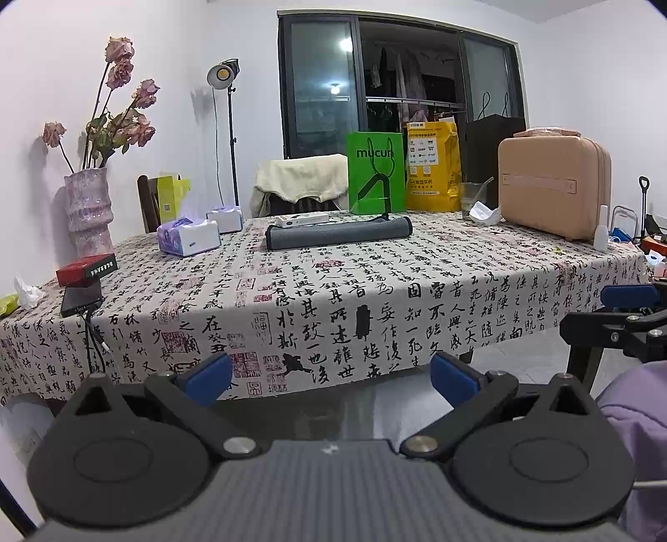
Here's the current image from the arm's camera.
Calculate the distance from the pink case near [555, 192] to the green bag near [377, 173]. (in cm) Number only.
55.3
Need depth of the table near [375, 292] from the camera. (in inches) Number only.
14.4
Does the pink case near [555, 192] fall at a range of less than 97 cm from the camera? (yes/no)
yes
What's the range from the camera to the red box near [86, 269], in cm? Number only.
45.4
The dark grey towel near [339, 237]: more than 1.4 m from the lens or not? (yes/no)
no
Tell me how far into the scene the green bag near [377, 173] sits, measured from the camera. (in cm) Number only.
95.0
